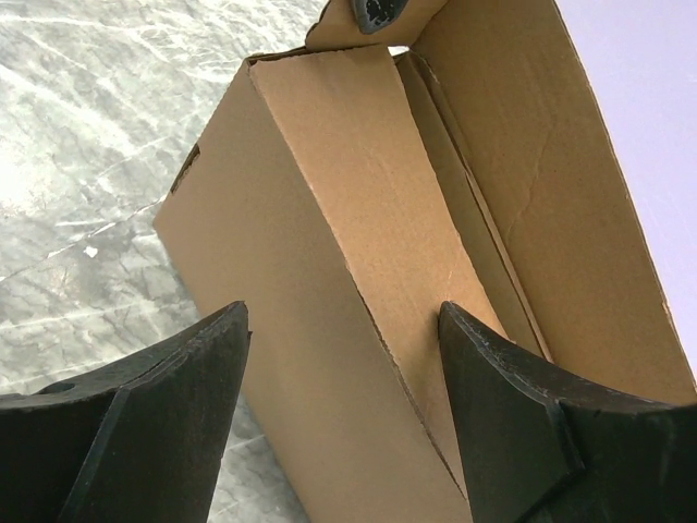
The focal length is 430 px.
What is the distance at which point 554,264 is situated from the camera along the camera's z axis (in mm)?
159

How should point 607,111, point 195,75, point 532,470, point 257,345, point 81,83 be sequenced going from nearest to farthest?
point 532,470 → point 257,345 → point 81,83 → point 195,75 → point 607,111

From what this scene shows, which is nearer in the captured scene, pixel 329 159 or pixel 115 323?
pixel 329 159

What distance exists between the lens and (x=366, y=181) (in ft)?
0.445

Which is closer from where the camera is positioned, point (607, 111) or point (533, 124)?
point (533, 124)

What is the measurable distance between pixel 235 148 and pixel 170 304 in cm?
16.1

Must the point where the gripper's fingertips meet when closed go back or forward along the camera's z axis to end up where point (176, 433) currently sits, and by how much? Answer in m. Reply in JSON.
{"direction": "back", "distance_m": 0.058}

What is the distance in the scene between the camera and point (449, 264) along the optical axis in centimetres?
15.3

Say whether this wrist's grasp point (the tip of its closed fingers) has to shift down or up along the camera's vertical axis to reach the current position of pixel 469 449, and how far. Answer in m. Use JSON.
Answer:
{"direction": "down", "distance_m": 0.029}

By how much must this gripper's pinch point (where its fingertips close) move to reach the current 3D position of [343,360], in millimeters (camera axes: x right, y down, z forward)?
(1, 18, 4)

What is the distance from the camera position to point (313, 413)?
0.656 feet

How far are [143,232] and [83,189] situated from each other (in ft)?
0.136

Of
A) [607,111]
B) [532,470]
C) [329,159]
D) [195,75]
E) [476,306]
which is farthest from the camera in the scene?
[607,111]

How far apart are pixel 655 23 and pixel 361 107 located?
1.324ft

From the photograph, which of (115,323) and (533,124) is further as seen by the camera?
(115,323)

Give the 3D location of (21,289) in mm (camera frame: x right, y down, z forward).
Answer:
(-181, 16, 229)

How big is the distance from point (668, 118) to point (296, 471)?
0.462 metres

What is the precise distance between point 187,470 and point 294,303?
0.248 ft

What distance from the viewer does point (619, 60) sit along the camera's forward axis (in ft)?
1.374

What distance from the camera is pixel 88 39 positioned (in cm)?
27.4

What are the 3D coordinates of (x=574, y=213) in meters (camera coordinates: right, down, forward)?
(0.075, -0.016, 0.146)

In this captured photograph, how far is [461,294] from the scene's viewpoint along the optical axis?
15.4cm

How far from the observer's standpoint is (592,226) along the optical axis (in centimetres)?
14.3

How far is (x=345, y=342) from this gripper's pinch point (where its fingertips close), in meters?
0.011

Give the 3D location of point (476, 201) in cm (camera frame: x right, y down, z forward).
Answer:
(4.7, -2.3, 16.8)

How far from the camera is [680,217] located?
0.454m

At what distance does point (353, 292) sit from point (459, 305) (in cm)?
4.4
